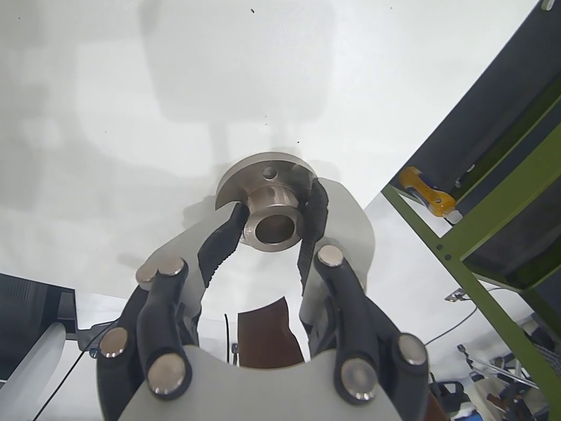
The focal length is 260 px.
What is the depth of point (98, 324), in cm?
63.9
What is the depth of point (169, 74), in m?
0.094
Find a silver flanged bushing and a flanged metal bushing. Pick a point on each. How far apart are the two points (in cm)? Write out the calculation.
Silver flanged bushing: pixel (268, 181), depth ≈ 11.9 cm
Flanged metal bushing: pixel (273, 229), depth ≈ 11.9 cm
Gap in the image plane ≈ 2.2 cm
Depth gap = 11.9 - 11.9 = 0.0 cm
Distance = sqrt(gap in the image plane^2 + depth gap^2) = sqrt(2.2^2 + 0.0^2) = 2.2 cm
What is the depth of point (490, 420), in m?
2.214
